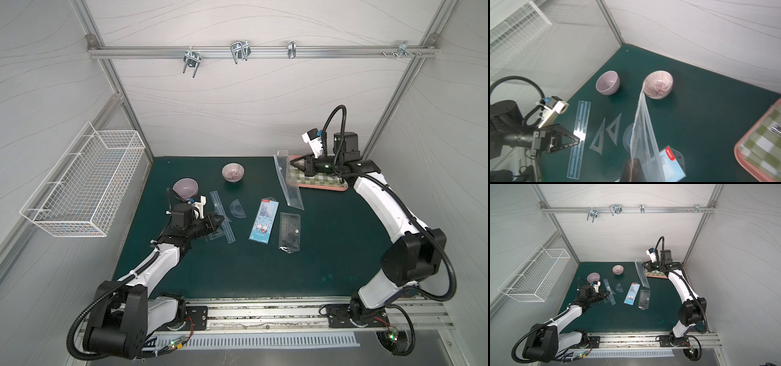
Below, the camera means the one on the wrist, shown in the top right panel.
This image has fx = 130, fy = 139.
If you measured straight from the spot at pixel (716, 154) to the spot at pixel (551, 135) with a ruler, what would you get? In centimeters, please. 43.5 cm
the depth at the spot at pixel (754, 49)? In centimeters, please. I'd estimate 36.3 cm.
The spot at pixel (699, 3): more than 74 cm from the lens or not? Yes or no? no
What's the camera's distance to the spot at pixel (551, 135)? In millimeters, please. Looks like 323 mm.
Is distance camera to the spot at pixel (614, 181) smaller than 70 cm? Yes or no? yes
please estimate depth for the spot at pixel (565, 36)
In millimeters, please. Close to 634 mm.
